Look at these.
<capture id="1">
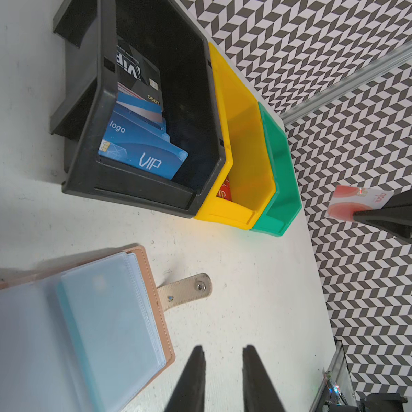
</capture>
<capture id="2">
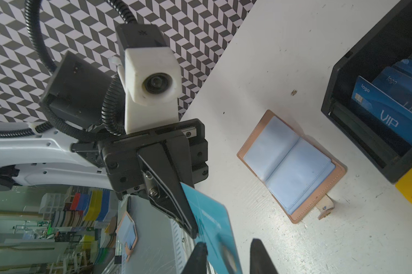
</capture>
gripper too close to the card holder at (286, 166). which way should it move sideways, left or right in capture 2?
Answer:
Left
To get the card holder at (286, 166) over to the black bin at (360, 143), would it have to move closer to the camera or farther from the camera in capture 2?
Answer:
Closer
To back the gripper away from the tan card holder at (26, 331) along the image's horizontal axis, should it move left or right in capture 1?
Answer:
Right
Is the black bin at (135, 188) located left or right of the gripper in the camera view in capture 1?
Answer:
Left
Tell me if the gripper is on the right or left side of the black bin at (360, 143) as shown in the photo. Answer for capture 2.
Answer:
Left
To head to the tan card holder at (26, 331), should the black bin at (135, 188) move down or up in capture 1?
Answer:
Down
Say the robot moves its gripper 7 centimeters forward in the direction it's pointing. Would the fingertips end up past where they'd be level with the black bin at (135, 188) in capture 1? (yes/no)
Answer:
No
